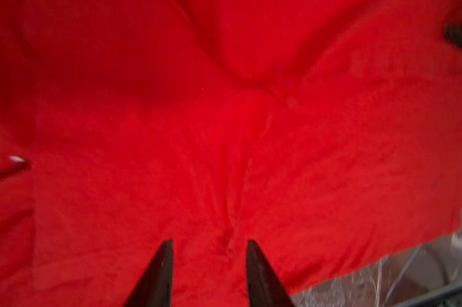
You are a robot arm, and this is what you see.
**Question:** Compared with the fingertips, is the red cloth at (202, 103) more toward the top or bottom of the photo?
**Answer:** Top.

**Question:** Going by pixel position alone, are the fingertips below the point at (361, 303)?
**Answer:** No.

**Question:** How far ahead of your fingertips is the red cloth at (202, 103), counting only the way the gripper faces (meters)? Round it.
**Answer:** About 0.11 meters.

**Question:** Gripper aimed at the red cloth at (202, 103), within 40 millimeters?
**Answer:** yes

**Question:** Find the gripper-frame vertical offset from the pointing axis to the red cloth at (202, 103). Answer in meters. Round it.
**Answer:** Up: 0.02 meters.

